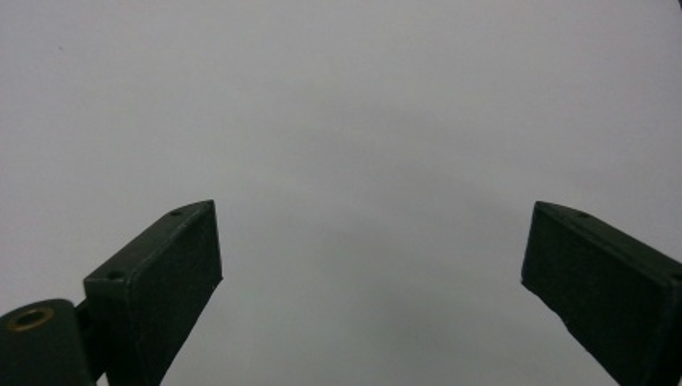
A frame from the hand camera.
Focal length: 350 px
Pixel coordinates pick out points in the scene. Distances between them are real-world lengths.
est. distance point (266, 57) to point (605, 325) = 19 centimetres
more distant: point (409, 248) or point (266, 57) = point (266, 57)
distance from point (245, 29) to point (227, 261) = 14 centimetres
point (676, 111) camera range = 20 centimetres
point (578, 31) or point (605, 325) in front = point (605, 325)
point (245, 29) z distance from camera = 21 centimetres
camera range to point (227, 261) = 14 centimetres
